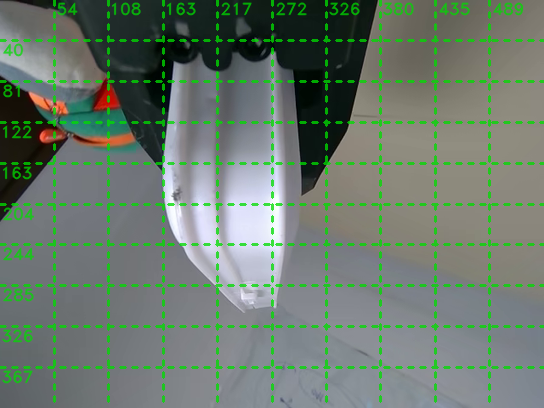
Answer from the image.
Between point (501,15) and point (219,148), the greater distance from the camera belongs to point (501,15).
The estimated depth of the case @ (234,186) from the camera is 7.0 centimetres.
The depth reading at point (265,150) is 7.1 centimetres.
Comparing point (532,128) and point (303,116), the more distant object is point (532,128).
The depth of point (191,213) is 7.0 centimetres.
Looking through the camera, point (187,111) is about 6.9 centimetres away.
